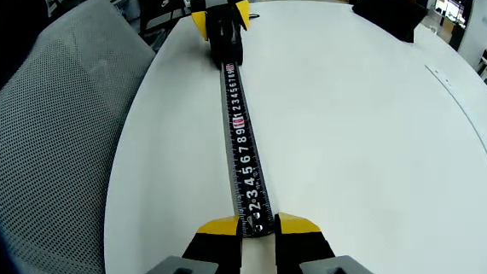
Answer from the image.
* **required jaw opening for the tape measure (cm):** 2.5
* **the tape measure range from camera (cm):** 12.1
